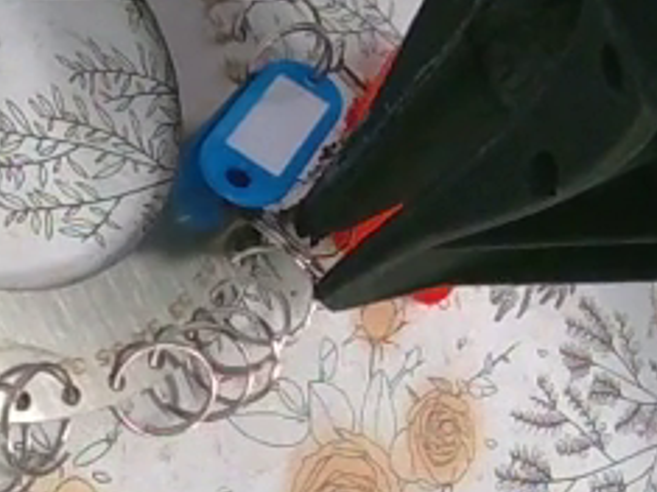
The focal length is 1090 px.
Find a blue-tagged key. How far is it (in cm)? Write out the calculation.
Pixel: (253, 152)
Edges: (234, 101), (306, 167)
Apparent size = √((306 - 234)² + (167 - 101)²) = 98 px
Actual size ≈ 2.3 cm
Distance from the camera = focal length · actual size / apparent size = 1090 · 2.3 / 98 = 25.6 cm
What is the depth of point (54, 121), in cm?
23.4
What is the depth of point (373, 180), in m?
0.236
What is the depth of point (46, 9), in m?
0.235
